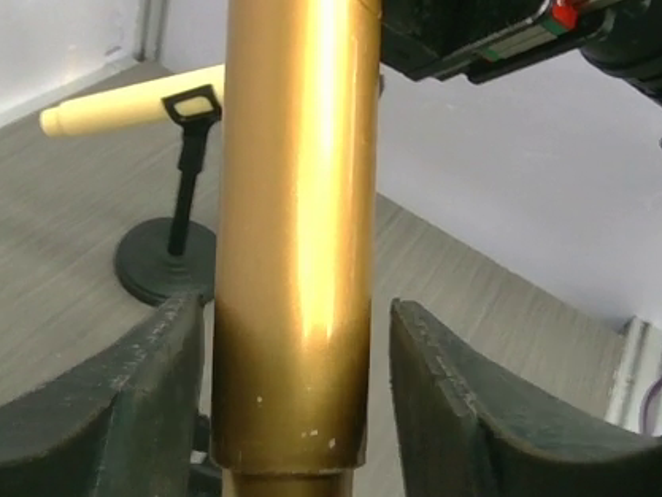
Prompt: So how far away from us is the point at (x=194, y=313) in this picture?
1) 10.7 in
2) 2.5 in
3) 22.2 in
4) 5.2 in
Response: 4)

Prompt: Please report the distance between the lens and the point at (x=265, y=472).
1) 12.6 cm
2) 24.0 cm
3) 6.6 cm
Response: 1)

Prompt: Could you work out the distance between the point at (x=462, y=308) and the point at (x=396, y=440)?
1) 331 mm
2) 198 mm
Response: 2)

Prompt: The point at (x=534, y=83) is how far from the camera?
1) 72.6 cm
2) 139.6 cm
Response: 1)

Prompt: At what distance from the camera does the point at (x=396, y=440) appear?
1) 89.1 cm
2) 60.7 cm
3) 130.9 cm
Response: 2)

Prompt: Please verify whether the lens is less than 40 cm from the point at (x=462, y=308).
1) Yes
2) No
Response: 2)

